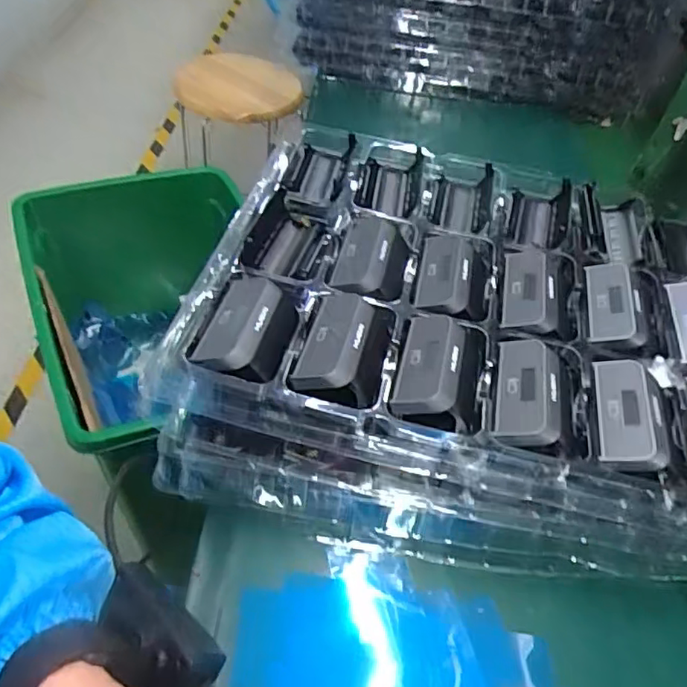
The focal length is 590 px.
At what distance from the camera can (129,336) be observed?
1.045 m

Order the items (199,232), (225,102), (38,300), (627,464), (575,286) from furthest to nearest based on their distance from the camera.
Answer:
(225,102) > (199,232) > (38,300) > (575,286) > (627,464)

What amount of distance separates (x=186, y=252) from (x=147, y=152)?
137.5 cm

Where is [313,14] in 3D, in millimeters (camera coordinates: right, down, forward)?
(-39, -436, 782)

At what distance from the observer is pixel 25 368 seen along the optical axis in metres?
1.419

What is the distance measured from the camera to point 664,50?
2.495 ft

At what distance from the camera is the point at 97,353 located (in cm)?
100.2

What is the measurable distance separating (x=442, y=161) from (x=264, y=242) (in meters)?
0.186

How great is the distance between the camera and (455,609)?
353mm

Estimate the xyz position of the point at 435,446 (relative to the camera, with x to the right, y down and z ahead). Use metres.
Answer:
(0.052, 0.059, 0.331)

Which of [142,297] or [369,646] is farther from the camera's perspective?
[142,297]

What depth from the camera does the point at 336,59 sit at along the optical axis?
82.8cm

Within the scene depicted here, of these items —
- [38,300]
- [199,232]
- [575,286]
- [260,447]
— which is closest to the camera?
[260,447]

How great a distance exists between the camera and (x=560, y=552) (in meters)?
0.359

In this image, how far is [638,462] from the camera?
30.9 cm

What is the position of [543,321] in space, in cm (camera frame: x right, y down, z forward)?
(12.8, -1.4, 37.4)

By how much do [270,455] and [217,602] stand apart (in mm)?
91

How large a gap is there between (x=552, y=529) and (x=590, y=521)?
0.022 meters

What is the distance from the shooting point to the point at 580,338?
0.383 metres

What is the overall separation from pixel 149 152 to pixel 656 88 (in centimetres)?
178.9

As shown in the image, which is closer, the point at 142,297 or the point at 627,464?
the point at 627,464

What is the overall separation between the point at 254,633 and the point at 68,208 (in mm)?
826

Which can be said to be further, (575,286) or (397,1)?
(397,1)
